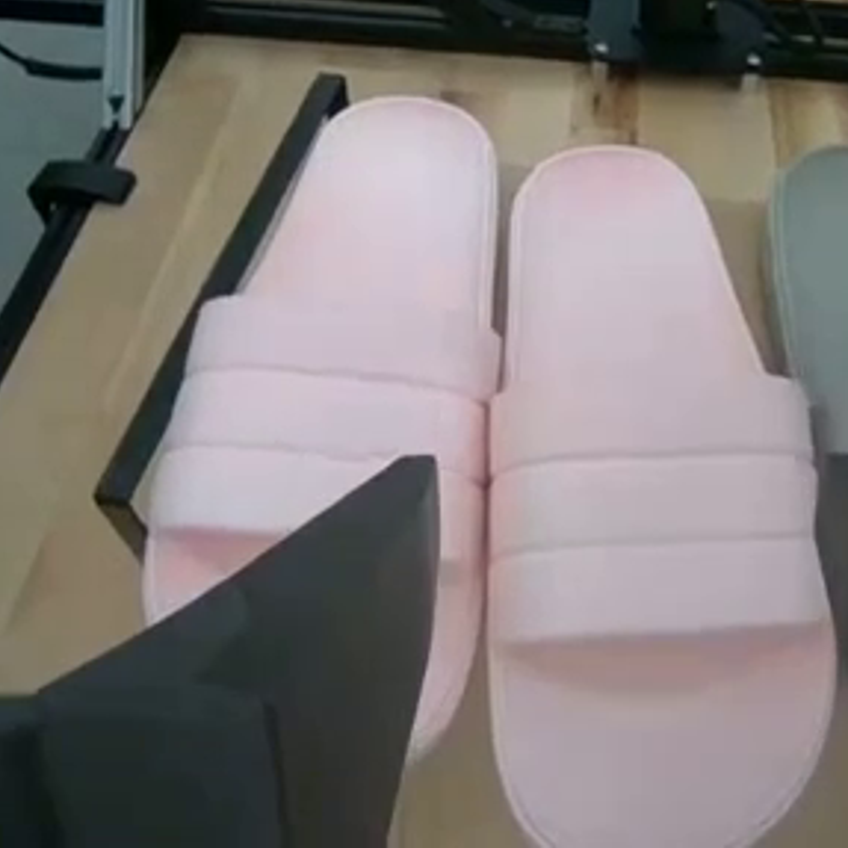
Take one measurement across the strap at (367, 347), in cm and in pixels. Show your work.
Physical size: about 8.6 cm
Endpoints: (196, 330), (496, 361)
Size in pixels = sqrt((496 - 196)^2 + (361 - 330)^2) = 302 px
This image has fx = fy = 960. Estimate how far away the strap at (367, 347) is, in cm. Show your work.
Depth = focal length * physical size / size in pixels = 960 * 8.6 / 302 = 27.3 cm
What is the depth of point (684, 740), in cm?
24.0
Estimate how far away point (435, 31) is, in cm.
69.2
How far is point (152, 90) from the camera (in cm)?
66.5
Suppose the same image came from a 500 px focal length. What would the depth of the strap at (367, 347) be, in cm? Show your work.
Depth = focal length * physical size / size in pixels = 500 * 8.6 / 302 = 14.2 cm
